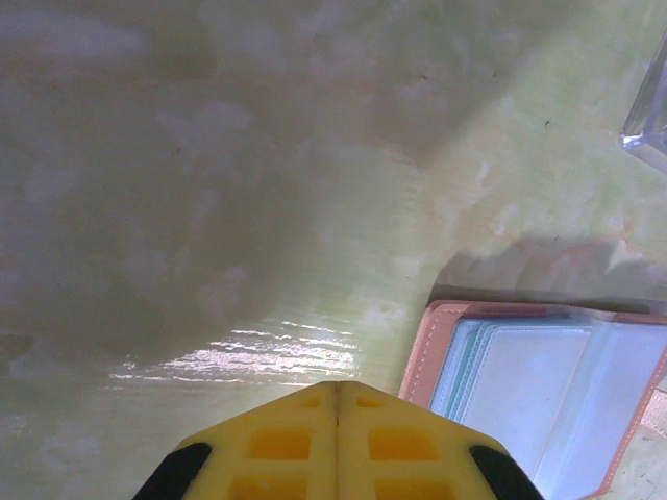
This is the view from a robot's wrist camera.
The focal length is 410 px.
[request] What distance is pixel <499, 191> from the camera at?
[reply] roughly 13.2 cm
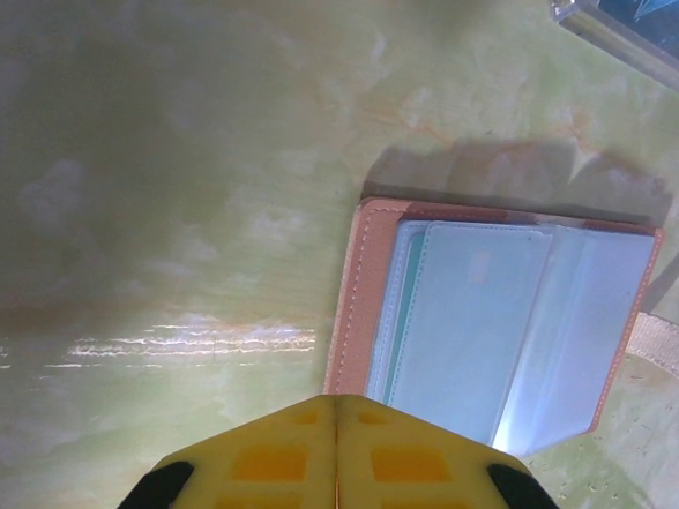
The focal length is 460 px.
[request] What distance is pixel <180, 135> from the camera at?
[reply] roughly 10.1 cm
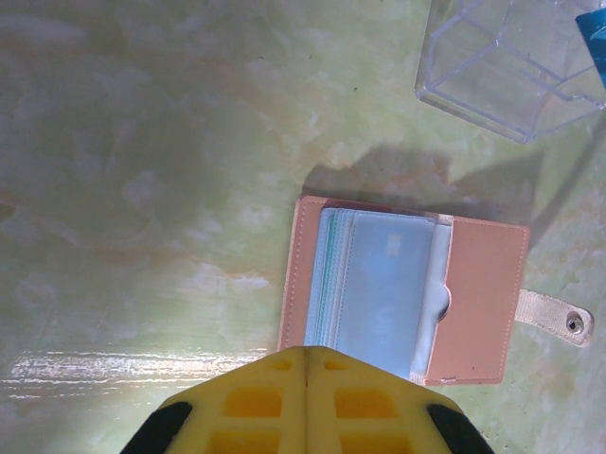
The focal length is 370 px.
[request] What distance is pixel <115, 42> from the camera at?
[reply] roughly 13.6 cm
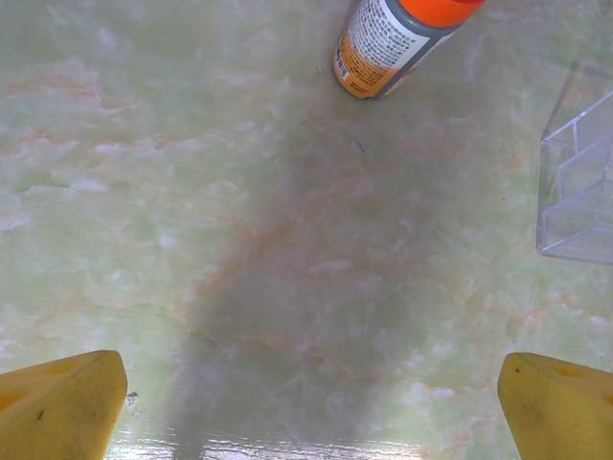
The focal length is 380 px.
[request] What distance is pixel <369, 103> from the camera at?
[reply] roughly 27.3 cm
